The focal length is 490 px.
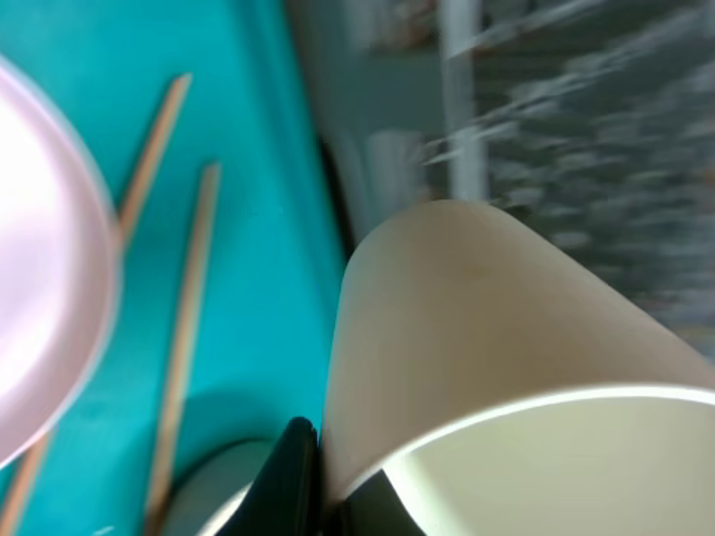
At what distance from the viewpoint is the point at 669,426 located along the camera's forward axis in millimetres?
102

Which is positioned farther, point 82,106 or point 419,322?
point 82,106

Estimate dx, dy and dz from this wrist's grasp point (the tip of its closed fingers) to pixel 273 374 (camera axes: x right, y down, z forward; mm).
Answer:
(-45, 32, 204)

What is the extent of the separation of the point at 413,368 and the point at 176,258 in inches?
7.41

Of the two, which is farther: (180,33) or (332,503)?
(180,33)

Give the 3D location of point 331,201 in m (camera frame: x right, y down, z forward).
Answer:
(-0.015, -0.037, 0.269)

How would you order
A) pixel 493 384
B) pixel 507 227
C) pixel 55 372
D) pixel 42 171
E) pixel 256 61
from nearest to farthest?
pixel 493 384 < pixel 507 227 < pixel 42 171 < pixel 55 372 < pixel 256 61

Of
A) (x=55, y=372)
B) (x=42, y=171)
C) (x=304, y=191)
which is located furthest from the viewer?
(x=304, y=191)

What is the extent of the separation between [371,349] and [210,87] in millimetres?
182

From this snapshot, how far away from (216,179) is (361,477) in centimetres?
19.7

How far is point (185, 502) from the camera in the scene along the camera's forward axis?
0.257m

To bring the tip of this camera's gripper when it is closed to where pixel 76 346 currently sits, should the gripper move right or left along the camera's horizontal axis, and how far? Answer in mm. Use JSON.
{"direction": "left", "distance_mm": 111}

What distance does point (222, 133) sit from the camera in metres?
0.232

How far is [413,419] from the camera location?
0.065 m

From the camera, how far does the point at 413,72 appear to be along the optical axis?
0.639 ft

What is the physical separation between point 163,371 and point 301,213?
0.112 m

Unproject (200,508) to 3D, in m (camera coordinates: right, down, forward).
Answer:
(-0.082, 0.125, 0.245)

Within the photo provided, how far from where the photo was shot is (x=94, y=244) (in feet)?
0.617

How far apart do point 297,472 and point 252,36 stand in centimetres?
20.7

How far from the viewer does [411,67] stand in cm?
19.4

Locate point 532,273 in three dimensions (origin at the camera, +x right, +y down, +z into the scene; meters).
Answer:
(0.031, 0.001, 0.090)

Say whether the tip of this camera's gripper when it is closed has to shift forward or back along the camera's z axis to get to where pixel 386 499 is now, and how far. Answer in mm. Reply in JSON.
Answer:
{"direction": "back", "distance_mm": 32}

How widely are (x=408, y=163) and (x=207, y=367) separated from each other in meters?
0.153

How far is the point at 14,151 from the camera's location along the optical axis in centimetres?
16.8

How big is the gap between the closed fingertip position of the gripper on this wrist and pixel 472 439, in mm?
46

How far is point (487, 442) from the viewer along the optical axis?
0.122m

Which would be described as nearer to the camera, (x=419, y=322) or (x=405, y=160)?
(x=419, y=322)
